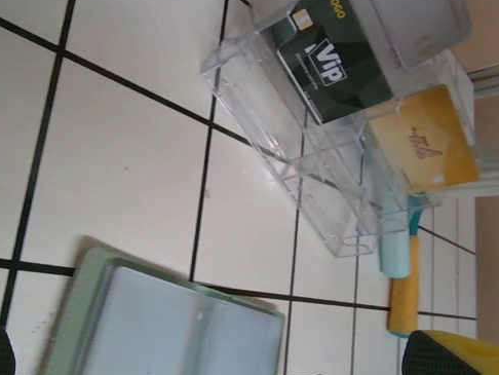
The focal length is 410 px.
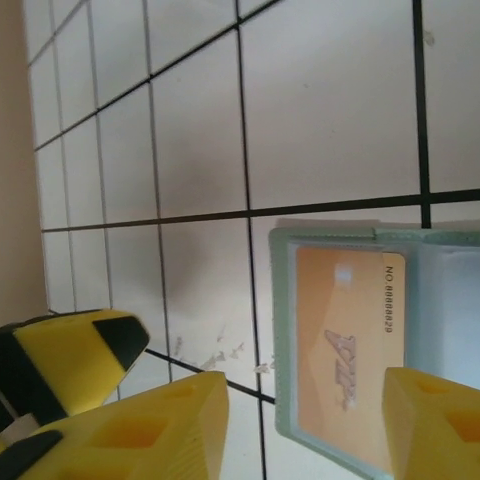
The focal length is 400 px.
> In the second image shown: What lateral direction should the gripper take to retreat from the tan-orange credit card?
left
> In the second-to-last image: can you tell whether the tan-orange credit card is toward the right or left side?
right
